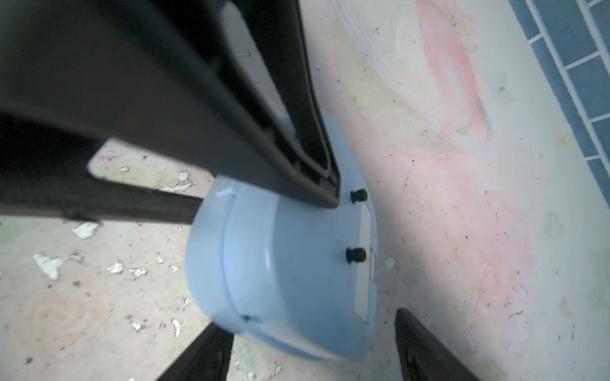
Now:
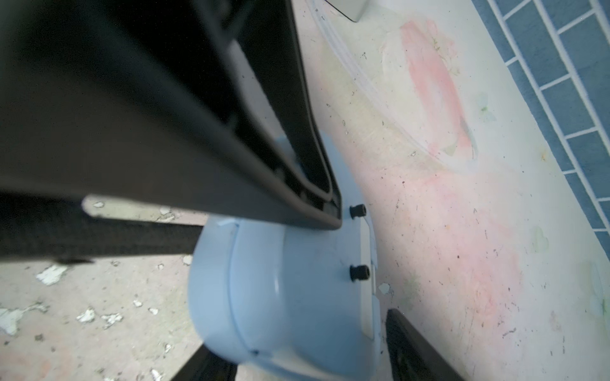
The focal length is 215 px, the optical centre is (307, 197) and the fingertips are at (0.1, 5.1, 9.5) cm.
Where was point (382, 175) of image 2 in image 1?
[392, 153]
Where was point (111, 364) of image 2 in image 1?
[137, 311]
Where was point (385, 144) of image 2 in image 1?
[396, 122]
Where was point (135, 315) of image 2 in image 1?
[158, 270]
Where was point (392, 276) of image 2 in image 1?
[398, 251]
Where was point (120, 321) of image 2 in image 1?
[144, 275]
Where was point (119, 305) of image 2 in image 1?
[144, 261]
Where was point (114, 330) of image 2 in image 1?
[139, 283]
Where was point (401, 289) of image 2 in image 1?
[406, 265]
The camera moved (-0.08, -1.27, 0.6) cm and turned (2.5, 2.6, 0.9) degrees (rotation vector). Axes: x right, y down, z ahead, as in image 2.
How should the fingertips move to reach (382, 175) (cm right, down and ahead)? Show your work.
In image 1: (392, 153)
Lens distortion: small, but non-square pixels can throw off triangulation
Depth ~ 21.4 cm
Right of the camera ~ 7.5 cm
Down from the camera ~ -2.0 cm
Offset = (right, down, depth) - fingertips = (7.5, -2.0, 21.4) - (0.1, 5.1, 9.5) = (7.4, -7.1, 11.9) cm
Would the fingertips close on that exact spot? no
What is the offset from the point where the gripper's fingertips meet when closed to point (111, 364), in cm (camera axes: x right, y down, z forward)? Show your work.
In image 1: (137, 311)
Lens distortion: small, but non-square pixels can throw off triangulation
Depth ~ 11.8 cm
Right of the camera ~ -10.9 cm
Down from the camera ~ 8.6 cm
Offset = (right, down, depth) - fingertips = (-10.9, 8.6, 11.8) - (0.1, 5.1, 9.5) = (-11.0, 3.5, 2.3) cm
Would the fingertips close on that exact spot? no
